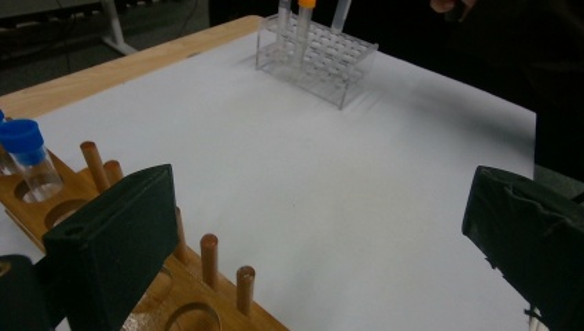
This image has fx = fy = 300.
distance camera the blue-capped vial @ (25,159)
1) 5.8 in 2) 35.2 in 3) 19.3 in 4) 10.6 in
1
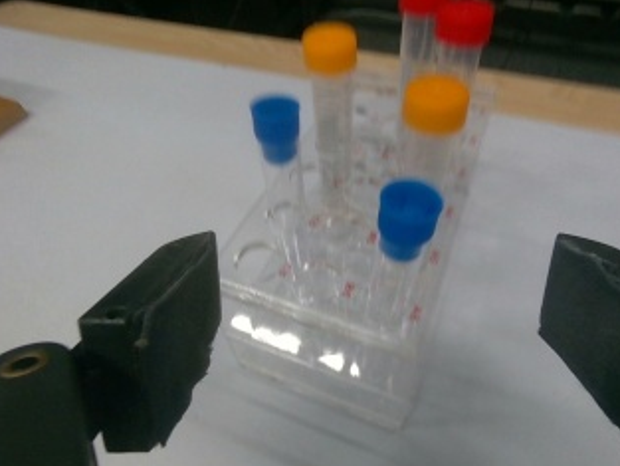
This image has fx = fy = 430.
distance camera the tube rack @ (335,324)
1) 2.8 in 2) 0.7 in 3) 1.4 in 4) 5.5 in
4
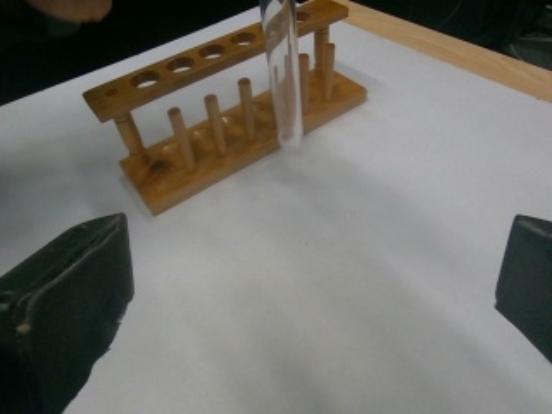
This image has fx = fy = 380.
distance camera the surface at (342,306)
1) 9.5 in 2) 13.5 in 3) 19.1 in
1
